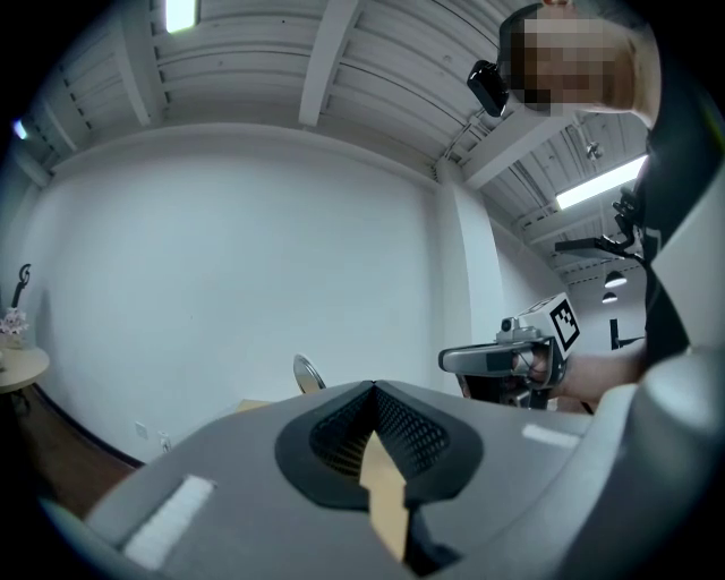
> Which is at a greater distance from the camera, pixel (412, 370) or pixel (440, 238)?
Pixel (440, 238).
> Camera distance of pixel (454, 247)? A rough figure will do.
1242 millimetres.
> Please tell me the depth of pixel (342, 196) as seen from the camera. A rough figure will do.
1136 millimetres.
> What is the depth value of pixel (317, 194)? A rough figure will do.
1070 millimetres.
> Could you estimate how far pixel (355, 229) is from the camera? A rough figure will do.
1128 millimetres.
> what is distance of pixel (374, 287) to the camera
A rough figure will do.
1109 millimetres.
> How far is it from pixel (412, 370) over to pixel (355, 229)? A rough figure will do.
1064 millimetres.
